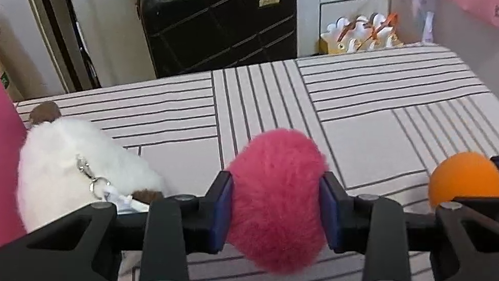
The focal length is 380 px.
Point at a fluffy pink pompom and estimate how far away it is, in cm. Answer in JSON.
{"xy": [277, 229], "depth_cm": 13.4}
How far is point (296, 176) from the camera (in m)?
0.14
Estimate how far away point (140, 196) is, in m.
0.15
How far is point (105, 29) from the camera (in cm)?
93.8
